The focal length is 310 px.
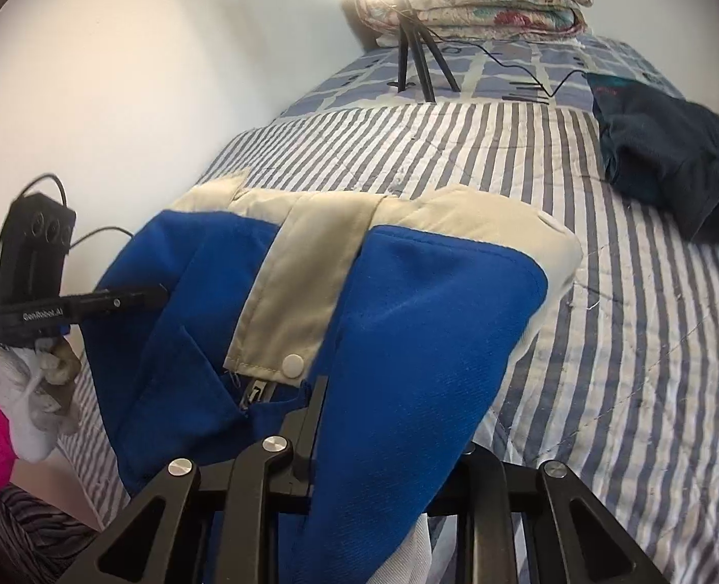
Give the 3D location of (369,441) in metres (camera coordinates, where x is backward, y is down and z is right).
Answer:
(-0.068, 0.035, 0.002)

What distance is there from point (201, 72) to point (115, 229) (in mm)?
369

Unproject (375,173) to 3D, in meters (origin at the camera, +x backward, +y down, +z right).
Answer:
(-0.355, -0.142, 0.019)

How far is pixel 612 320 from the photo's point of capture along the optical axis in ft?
0.56

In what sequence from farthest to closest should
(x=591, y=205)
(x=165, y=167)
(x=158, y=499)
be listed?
(x=165, y=167), (x=591, y=205), (x=158, y=499)

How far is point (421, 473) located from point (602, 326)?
193 mm

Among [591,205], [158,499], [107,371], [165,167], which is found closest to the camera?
[158,499]

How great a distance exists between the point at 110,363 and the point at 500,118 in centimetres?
50.2

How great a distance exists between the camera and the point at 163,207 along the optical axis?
510mm

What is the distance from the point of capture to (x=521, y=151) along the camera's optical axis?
0.31m

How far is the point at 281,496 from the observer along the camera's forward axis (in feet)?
0.20

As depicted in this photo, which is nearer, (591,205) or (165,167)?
(591,205)

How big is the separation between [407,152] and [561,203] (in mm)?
198

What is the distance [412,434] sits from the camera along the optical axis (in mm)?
67

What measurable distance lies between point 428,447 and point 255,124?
0.75 meters

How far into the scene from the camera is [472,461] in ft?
0.22

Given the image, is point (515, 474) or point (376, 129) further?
point (376, 129)

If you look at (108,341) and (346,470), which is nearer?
(346,470)

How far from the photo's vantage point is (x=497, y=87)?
1.441 ft

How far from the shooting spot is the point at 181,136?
1.635 feet

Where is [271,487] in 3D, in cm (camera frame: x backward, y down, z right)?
(-6.3, 4.7, -2.1)

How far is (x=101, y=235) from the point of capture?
41.0 centimetres

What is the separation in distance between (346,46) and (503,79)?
0.57 meters
